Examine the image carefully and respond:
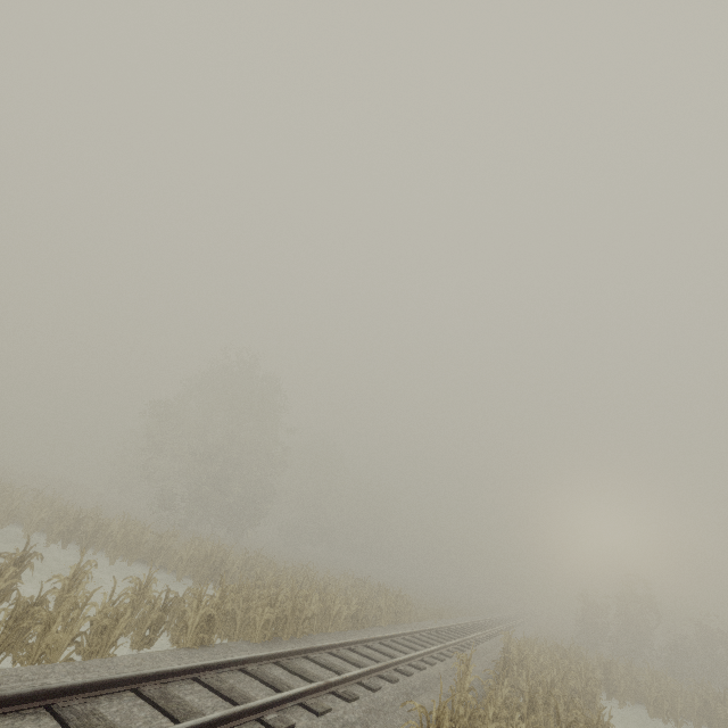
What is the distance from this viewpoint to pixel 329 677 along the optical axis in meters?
8.52

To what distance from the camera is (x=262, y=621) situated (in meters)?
10.2

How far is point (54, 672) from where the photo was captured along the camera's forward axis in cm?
584

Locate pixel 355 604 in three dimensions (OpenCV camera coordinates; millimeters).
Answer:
(-373, 10518, 15914)

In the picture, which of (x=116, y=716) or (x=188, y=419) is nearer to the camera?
(x=116, y=716)

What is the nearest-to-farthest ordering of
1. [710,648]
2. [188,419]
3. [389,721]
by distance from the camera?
[389,721] → [710,648] → [188,419]

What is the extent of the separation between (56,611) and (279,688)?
4.84m

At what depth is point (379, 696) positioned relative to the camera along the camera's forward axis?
8242mm

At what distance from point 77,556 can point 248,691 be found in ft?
49.8

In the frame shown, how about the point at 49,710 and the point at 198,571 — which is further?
the point at 198,571

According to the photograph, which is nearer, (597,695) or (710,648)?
(597,695)

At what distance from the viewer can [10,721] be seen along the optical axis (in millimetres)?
4301

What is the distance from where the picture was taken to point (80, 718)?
460 cm

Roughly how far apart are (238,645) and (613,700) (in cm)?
2100

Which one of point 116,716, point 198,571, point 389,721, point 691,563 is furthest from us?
point 691,563

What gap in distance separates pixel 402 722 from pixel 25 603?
26.8 feet

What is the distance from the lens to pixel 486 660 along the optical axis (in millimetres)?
16219

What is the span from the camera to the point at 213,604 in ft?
31.0

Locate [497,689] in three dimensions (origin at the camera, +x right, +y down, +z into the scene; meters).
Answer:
(4.01, 9.77, 10.91)
